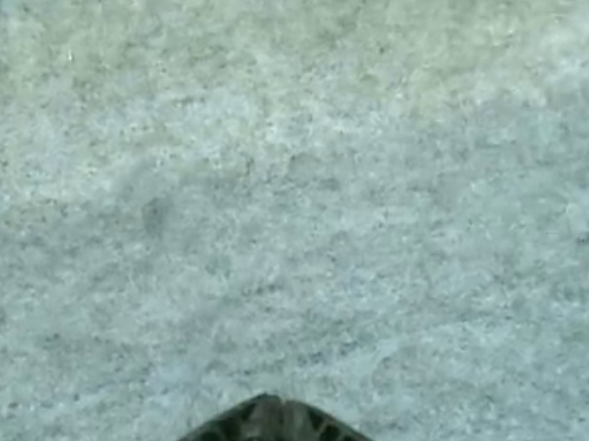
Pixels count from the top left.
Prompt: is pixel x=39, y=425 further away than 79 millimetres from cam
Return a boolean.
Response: true

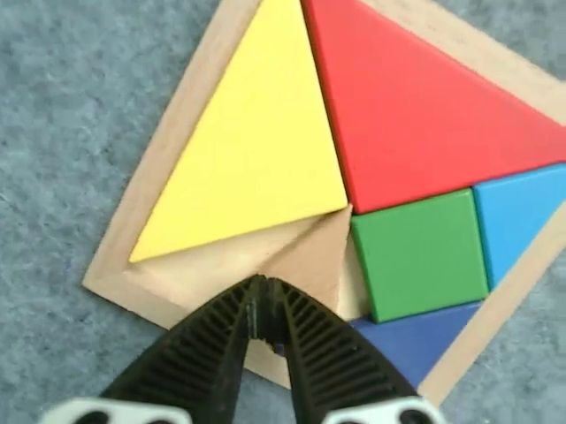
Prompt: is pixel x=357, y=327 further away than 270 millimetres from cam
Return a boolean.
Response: false

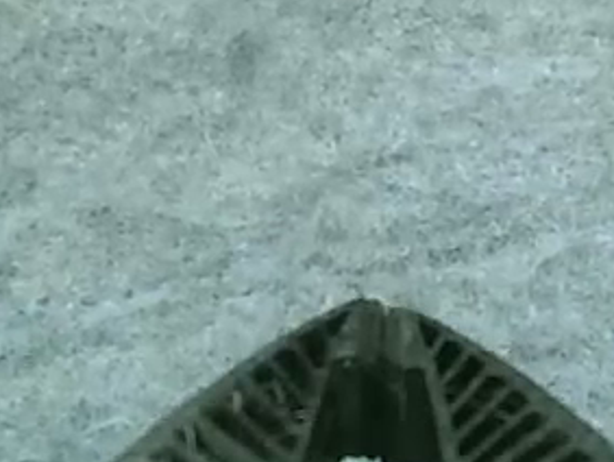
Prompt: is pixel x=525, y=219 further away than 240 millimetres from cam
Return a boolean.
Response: false

